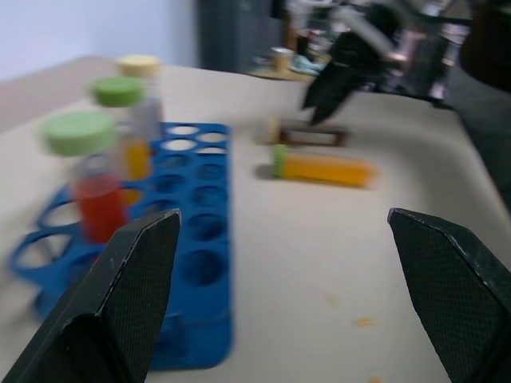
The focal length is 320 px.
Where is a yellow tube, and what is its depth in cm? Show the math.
Position in the image: (291, 165)
Opposite edges: (273, 160), (372, 178)
Span in the image = sqrt((372 - 273)^2 + (178 - 160)^2) = 101 px
Real span: about 10.7 cm
Distance from the camera = focal length * real span / span in the image = 320 * 10.7 / 101 = 33.9 cm
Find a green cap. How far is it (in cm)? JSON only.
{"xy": [75, 133], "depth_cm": 16.3}
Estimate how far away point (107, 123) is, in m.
0.176
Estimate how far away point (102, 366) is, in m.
0.060
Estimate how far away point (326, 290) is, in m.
0.218
